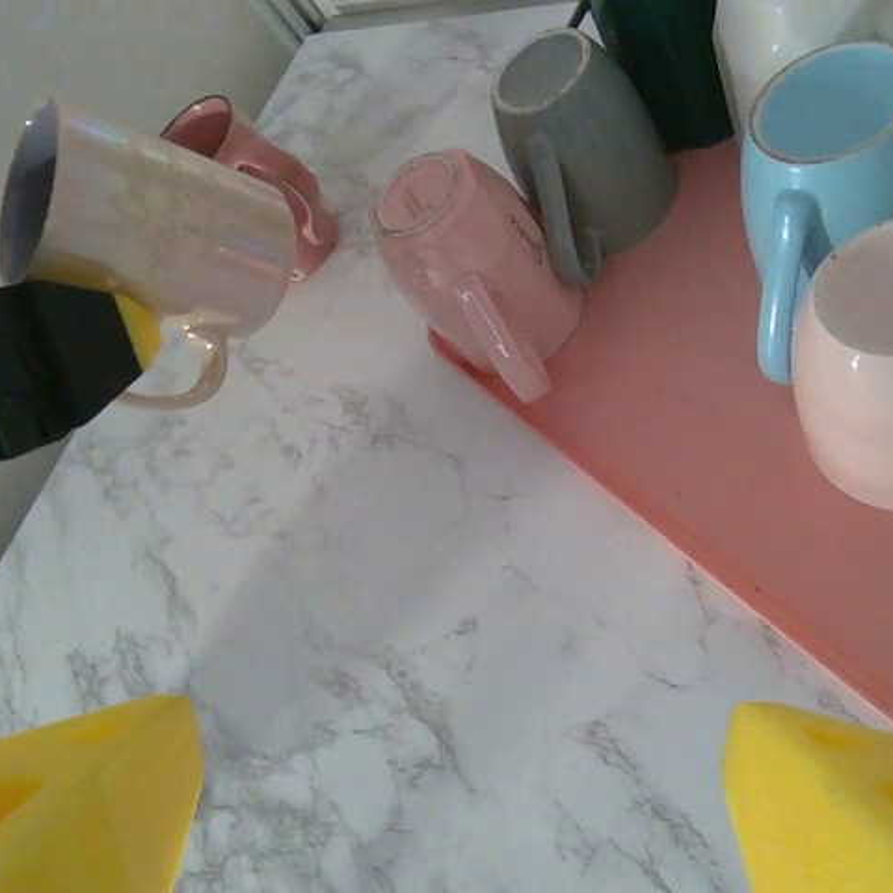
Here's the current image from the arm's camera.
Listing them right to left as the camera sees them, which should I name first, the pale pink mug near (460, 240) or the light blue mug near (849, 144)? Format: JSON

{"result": "the light blue mug"}

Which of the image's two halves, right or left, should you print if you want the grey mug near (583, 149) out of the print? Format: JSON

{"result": "left"}

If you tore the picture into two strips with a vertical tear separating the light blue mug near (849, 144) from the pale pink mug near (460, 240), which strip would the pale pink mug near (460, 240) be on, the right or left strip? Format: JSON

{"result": "left"}

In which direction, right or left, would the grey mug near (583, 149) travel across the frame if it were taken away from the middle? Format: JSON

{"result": "right"}

